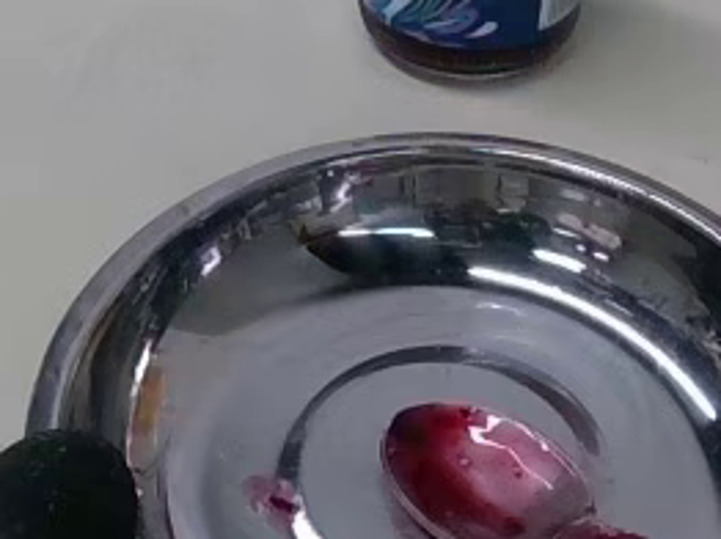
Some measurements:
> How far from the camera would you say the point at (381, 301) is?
Its depth is about 9.1 in.
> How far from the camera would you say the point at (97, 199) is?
Its depth is about 10.3 in.
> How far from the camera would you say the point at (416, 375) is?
Its depth is about 8.7 in.
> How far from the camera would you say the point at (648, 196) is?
Its depth is about 8.9 in.
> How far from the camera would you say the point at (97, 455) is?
Its depth is about 3.8 in.
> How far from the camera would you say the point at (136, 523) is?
Its depth is about 3.9 in.
